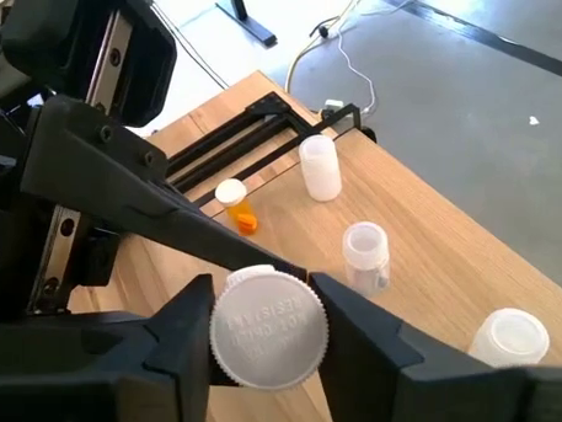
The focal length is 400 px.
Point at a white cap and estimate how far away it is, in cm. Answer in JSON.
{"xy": [269, 321], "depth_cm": 9.0}
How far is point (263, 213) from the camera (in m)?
0.41
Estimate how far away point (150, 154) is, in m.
0.15
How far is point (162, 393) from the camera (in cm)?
5.1
